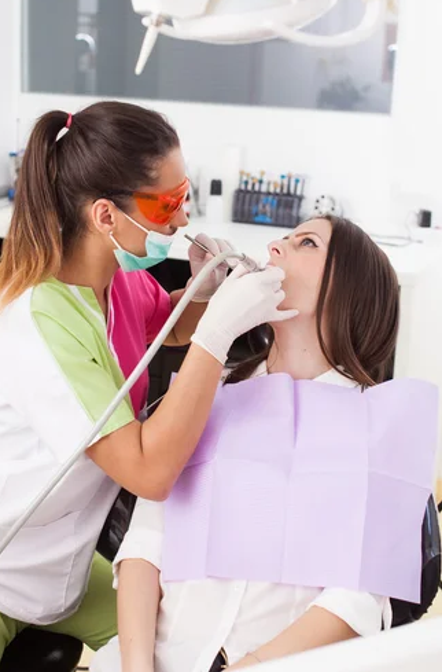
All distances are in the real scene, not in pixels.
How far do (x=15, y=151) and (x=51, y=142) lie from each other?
6.77 ft

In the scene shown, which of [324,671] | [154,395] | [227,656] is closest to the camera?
[324,671]

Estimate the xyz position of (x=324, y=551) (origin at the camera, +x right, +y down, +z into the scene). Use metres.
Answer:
(0.13, 0.27, 1.24)

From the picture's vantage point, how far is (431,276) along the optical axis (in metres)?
2.70

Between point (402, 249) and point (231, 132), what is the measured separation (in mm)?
735

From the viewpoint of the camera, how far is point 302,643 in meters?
1.18

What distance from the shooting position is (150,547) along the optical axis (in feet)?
4.30

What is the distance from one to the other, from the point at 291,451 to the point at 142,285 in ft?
1.51

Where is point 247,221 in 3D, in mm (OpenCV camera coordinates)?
(81, -345, 3017)

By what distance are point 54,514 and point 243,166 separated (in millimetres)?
1962

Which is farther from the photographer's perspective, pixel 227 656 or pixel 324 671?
pixel 227 656

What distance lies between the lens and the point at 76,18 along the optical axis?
130 inches

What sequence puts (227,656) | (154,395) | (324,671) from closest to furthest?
(324,671) → (227,656) → (154,395)

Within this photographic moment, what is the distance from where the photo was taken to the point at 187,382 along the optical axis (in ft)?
4.08

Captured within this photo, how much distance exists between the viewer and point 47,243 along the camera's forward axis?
132 cm

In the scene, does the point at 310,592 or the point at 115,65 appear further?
the point at 115,65

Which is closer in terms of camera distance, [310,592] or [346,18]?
[310,592]

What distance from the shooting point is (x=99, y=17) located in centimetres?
326

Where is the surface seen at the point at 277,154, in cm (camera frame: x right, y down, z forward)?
(18, -56, 308)

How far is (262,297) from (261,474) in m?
0.23

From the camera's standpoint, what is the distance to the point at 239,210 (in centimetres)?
302

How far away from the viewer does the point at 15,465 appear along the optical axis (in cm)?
132

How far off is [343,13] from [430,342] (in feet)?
3.30
